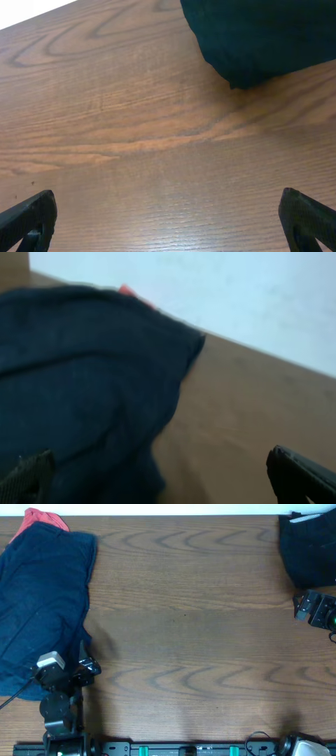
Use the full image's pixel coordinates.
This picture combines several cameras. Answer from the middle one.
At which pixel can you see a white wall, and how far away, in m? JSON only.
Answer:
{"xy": [252, 294], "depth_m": 0.523}

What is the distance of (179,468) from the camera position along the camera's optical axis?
0.258 meters

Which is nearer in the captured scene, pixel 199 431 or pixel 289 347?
pixel 199 431

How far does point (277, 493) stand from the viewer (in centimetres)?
8.9

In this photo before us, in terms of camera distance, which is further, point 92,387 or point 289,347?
point 289,347

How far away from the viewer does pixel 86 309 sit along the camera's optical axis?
0.321 metres

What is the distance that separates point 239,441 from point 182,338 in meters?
0.203

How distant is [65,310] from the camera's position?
310 millimetres

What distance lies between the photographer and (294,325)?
21.16 inches

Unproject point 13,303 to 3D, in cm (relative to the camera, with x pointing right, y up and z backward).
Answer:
(-20.0, 9.6, -28.6)

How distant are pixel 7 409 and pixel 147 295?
1.520 ft

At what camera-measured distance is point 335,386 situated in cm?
54.0

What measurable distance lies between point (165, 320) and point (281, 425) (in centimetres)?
28.1

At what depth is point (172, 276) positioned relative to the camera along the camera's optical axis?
21.44 inches

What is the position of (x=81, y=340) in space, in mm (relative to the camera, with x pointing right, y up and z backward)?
(-100, 43, -257)

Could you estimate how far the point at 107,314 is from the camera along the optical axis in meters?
0.324

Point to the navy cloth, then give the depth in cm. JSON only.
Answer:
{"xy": [56, 385], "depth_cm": 22.5}

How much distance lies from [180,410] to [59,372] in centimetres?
17.4

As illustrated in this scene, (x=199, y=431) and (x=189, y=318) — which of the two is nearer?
(x=199, y=431)
